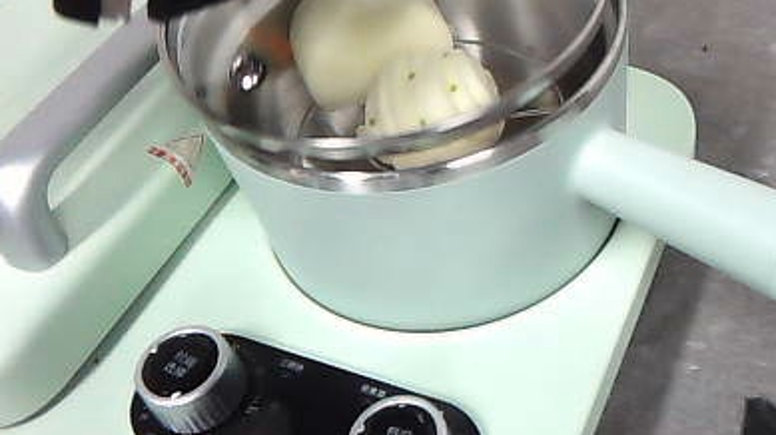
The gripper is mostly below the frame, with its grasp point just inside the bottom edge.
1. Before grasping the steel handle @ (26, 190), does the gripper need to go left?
yes
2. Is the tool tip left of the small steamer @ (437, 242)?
no
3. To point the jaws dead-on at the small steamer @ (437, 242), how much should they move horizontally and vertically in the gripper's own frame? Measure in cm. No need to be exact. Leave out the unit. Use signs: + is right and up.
-2, -4
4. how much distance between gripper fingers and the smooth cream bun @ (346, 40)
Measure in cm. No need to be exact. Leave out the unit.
26
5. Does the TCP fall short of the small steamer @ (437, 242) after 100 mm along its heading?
yes
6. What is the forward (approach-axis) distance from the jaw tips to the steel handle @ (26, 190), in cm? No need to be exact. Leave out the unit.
20
